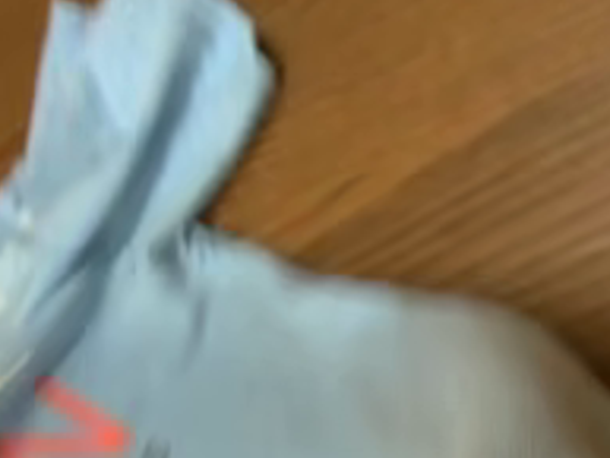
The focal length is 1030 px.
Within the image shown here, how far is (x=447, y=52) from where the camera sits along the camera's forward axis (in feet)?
1.382

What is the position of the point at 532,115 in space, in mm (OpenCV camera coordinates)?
(89, -44, 397)

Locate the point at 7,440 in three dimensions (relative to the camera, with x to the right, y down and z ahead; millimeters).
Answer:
(-125, 93, 475)

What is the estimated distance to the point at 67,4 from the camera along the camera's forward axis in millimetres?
535

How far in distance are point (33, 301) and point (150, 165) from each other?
0.258 ft

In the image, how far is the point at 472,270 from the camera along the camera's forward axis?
40.7cm

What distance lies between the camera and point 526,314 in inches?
15.42

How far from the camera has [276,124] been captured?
470 mm

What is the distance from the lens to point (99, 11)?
0.519m

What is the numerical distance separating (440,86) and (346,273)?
0.288ft

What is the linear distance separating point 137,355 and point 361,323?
10.7 centimetres

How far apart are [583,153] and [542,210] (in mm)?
27

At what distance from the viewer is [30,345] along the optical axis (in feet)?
1.574

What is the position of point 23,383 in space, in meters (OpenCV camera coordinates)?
(-0.119, 0.069, 0.480)

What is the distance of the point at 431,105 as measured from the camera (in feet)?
1.392

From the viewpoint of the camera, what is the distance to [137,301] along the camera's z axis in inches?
18.67
